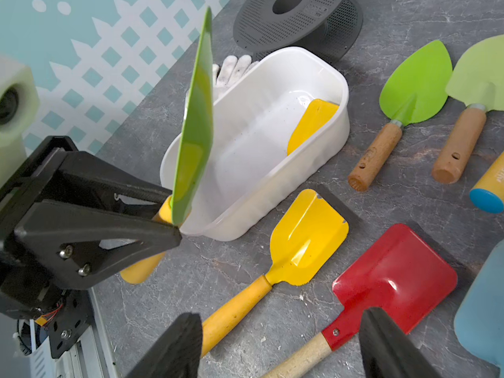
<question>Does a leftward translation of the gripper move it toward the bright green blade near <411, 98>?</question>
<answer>No.</answer>
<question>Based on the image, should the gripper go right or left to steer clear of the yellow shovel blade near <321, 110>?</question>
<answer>Left.</answer>
